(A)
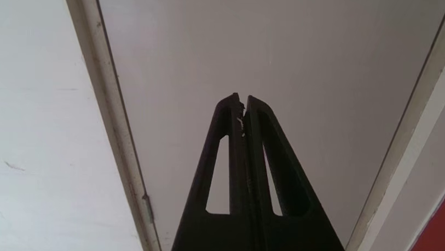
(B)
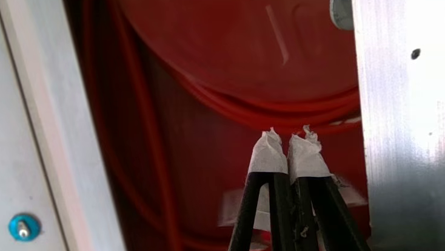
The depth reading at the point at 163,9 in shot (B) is 49 centimetres.
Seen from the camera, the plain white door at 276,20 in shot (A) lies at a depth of 54 centimetres.
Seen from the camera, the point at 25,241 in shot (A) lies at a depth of 97 centimetres.
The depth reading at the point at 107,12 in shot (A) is 54 centimetres.
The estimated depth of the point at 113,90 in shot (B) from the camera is 57 centimetres.
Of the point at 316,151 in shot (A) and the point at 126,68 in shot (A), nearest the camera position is the point at 126,68 in shot (A).
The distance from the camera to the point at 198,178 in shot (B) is 64 centimetres.
